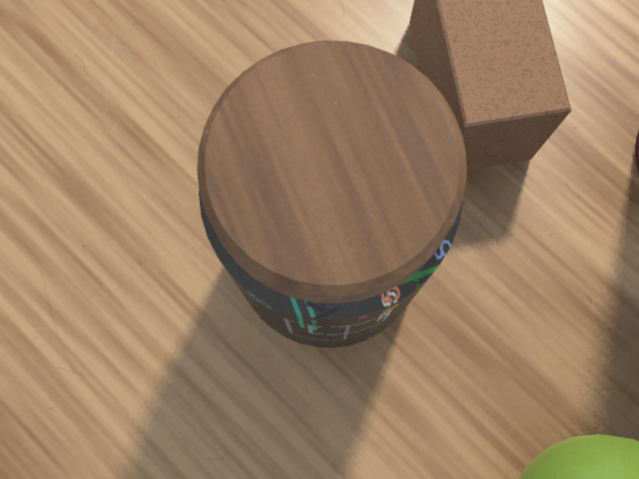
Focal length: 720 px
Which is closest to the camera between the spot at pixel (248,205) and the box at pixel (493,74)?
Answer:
the spot at pixel (248,205)
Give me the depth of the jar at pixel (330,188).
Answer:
0.158 metres
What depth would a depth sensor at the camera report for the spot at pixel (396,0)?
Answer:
0.288 metres
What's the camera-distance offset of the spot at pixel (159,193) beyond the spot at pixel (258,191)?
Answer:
0.112 metres
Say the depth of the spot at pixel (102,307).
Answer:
0.260 metres
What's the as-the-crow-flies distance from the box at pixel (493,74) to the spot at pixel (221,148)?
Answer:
0.108 metres
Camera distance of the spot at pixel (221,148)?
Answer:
0.160 metres
